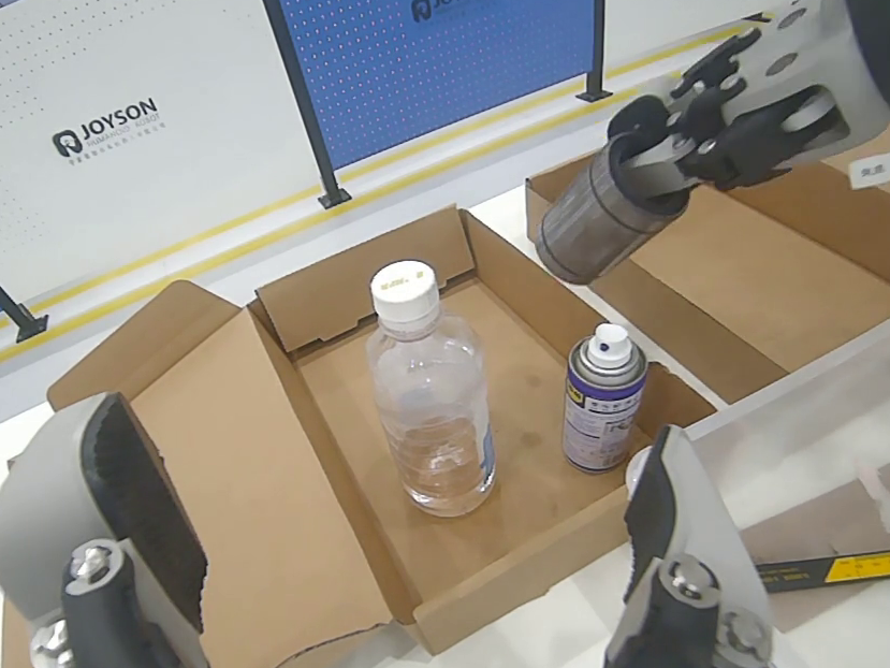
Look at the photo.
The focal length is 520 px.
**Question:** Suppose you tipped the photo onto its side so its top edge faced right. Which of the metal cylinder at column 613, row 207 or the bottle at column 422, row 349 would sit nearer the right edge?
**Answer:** the metal cylinder

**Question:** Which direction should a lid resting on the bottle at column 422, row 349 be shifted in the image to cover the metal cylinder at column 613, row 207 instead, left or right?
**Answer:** right

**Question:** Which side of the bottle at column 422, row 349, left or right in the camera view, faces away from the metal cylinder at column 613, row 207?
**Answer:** left

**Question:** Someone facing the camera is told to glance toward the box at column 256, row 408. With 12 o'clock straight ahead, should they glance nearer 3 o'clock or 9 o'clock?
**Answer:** 3 o'clock

